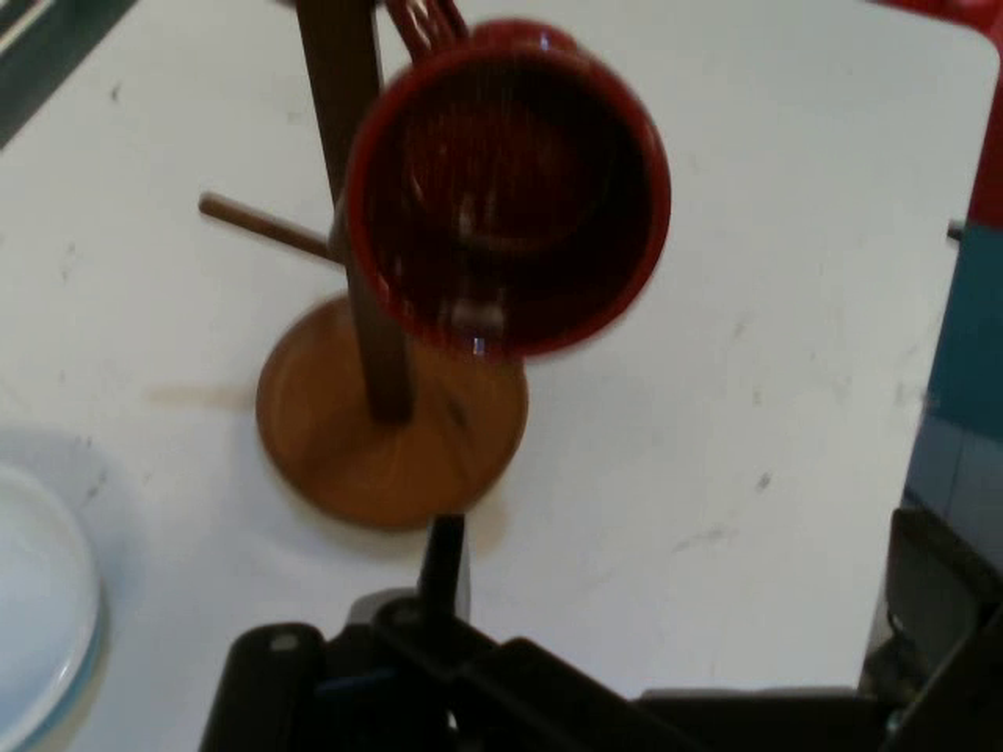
### If a hand at the photo's centre retreats from the bowl near (39,603), does it go left or right?
Right.

### If the photo were rotated 360 degrees, which side would the bowl near (39,603) end up on, right or left?
Left.

